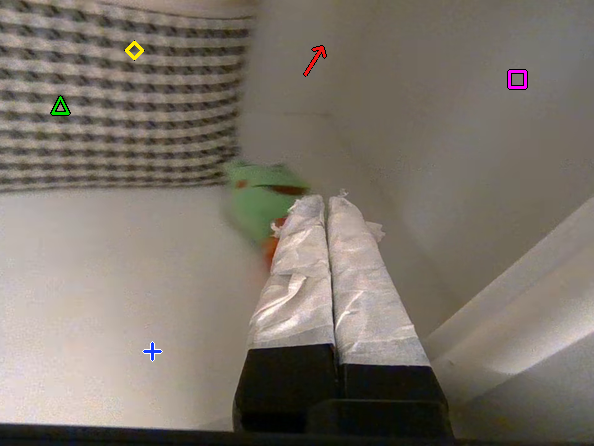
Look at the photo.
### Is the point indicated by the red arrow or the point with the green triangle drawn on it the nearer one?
the point with the green triangle drawn on it

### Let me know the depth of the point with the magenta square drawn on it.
47.5 cm

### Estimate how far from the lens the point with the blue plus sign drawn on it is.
40.4 cm

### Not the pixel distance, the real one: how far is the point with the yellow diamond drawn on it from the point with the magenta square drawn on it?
43.3 cm

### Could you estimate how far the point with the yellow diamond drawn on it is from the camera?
42.7 cm

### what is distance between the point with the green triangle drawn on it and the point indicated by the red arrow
41.7 cm

